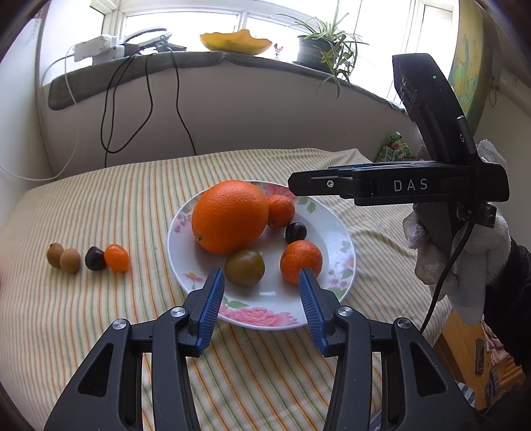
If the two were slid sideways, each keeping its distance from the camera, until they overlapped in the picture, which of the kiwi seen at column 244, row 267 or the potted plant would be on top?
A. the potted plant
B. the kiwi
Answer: B. the kiwi
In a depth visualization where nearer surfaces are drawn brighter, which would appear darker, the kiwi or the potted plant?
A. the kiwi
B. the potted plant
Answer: B. the potted plant
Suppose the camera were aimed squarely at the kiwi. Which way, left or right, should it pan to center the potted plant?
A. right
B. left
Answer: A. right
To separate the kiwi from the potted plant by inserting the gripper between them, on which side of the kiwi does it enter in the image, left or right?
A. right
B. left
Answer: A. right
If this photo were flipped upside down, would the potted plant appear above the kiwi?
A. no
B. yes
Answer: A. no
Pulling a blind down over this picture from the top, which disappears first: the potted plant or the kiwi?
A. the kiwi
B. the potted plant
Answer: B. the potted plant
